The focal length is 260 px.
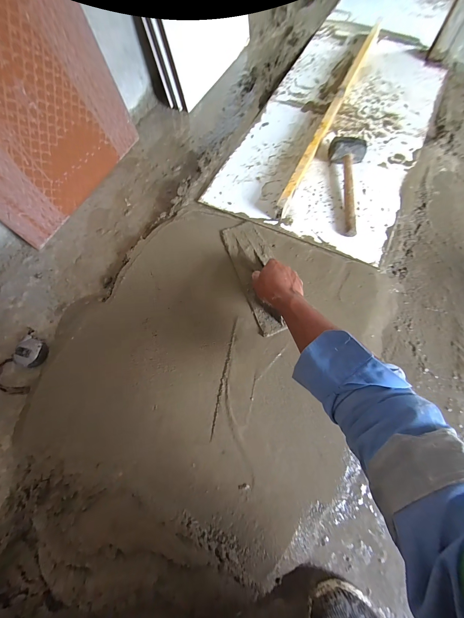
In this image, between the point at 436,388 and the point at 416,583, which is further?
the point at 436,388

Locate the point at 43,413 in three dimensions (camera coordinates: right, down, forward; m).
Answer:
(-0.377, 0.209, 0.516)

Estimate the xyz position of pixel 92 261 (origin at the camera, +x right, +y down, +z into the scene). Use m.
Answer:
(-0.371, -0.127, 0.685)

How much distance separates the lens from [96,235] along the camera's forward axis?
71.6cm

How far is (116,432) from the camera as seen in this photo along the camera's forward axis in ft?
1.60

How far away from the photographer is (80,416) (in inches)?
19.75

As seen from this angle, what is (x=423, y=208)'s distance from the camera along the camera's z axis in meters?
0.69

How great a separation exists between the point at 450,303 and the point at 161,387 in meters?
0.68

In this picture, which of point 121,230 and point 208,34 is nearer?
point 121,230

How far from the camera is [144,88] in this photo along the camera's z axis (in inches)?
34.08

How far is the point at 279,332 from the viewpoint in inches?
21.69

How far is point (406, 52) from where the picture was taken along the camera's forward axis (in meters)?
0.91

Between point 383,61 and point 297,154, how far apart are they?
570 millimetres

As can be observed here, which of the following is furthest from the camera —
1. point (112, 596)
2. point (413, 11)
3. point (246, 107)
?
point (413, 11)

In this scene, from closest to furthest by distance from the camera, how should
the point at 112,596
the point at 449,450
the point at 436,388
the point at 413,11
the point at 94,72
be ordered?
1. the point at 449,450
2. the point at 112,596
3. the point at 436,388
4. the point at 94,72
5. the point at 413,11

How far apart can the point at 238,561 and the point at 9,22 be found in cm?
104.9

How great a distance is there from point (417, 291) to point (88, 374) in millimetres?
764

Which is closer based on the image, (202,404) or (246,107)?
(202,404)

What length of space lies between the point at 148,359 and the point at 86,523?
0.909 feet

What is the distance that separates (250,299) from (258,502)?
38.0 centimetres

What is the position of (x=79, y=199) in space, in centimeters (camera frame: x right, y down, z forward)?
(-43.9, -31.7, 74.4)

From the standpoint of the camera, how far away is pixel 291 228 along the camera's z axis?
65.9cm

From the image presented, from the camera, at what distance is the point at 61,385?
0.53m
